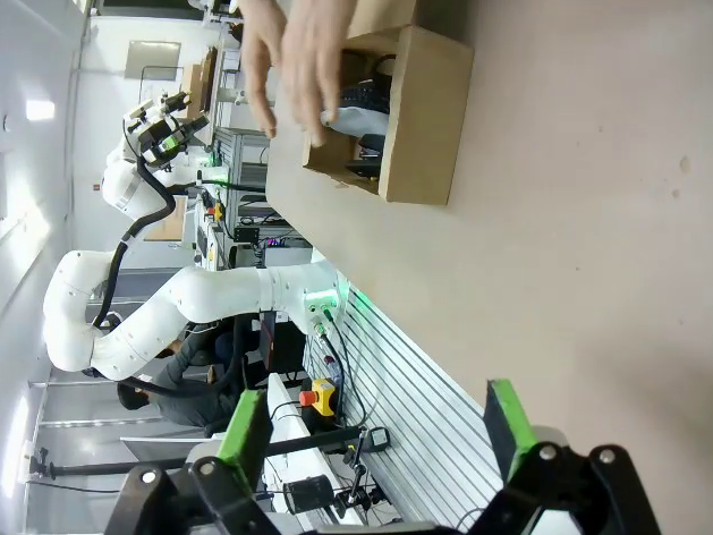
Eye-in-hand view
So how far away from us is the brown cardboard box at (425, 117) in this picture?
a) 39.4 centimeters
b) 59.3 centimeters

a

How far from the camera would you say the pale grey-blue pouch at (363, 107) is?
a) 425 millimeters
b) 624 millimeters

a

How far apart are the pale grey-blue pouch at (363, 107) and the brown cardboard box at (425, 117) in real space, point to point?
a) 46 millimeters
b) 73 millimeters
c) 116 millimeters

b

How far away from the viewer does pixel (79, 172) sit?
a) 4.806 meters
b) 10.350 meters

a

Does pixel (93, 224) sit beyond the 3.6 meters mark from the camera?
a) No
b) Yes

b

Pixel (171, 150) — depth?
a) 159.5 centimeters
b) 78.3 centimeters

b

